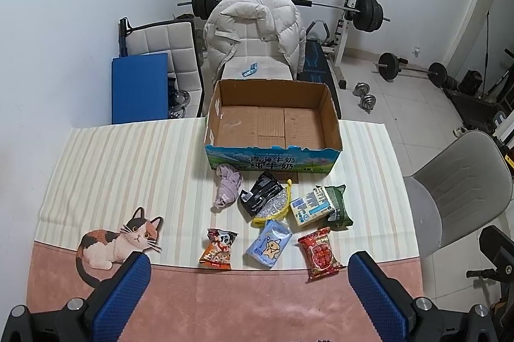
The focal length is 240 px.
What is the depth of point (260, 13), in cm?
111.8
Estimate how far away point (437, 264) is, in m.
1.116
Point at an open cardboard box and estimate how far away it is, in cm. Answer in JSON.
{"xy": [272, 124], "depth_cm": 70.6}
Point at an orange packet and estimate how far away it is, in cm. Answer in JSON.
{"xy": [217, 244], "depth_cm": 51.5}
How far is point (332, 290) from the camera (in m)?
0.489
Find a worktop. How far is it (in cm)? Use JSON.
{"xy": [99, 160], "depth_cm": 66.8}
